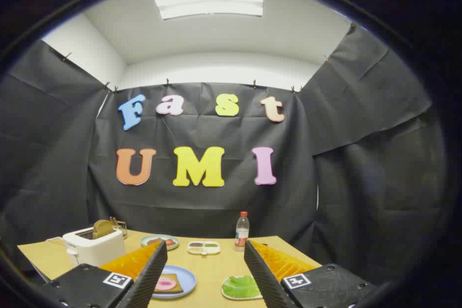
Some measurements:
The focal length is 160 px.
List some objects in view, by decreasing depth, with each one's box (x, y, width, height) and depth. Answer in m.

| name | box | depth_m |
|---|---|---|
| colorful foam letter | [156, 95, 28, 21] | 1.185 |
| colorful foam letter | [215, 93, 24, 23] | 1.182 |
| colorful foam letter | [118, 94, 28, 37] | 1.169 |
| black curtain | [89, 83, 227, 171] | 1.163 |
| colorful foam letter | [260, 96, 25, 26] | 1.156 |
| colorful foam letter | [173, 147, 51, 40] | 1.116 |
| colorful foam letter | [116, 148, 40, 37] | 1.103 |
| colorful foam letter | [252, 147, 25, 38] | 1.073 |
| white divided sauce dish | [187, 241, 33, 14] | 0.699 |
| plastic bottle | [235, 212, 15, 40] | 0.682 |
| blue plate | [153, 265, 43, 34] | 0.371 |
| pink ham slice | [156, 277, 21, 14] | 0.320 |

